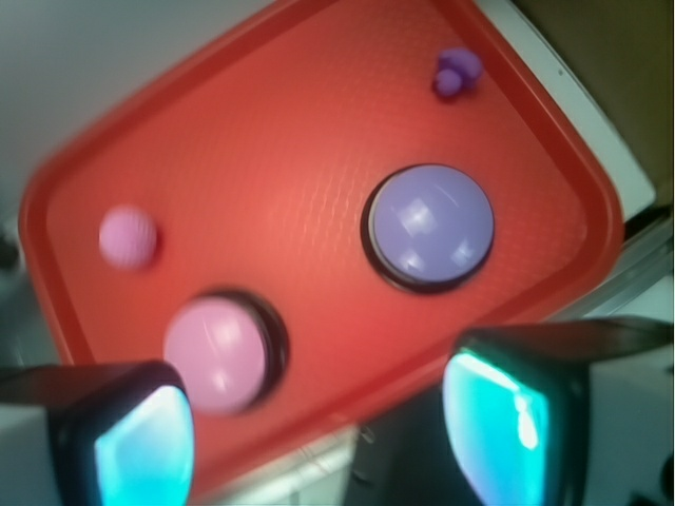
Prompt: Find the depth of the tiny knobbly purple toy.
Response: 0.234 metres.

Prompt: How far apart are the spot at (440, 38) and the spot at (306, 397) in real space, point to point?
Response: 0.289 metres.

Prompt: how far away is the spot at (447, 214) from the camera in this shot
Response: 0.210 metres.

Prompt: Where in the image can you see the pink dimpled golf ball?
Response: (128, 237)

Prompt: Find a purple button. Give the pixel, then the depth in m.
Response: (430, 225), 0.211 metres

